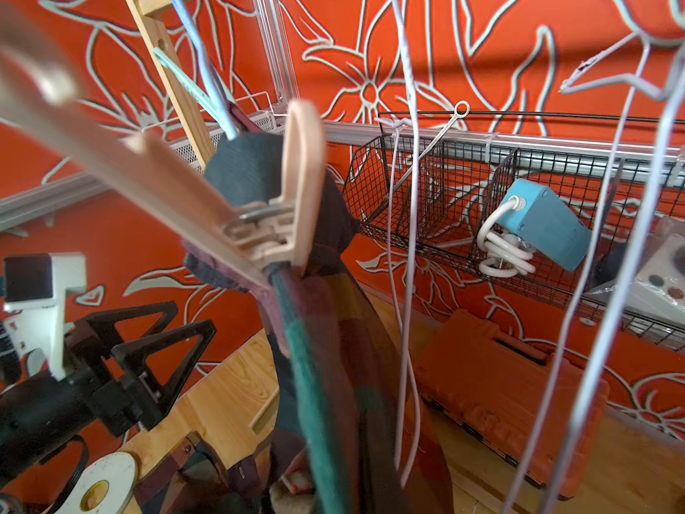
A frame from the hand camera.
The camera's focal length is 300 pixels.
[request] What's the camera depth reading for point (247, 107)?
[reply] ~634 mm
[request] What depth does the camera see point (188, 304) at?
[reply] ~675 mm
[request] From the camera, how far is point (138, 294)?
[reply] ~601 mm
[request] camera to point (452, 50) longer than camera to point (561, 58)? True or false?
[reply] true
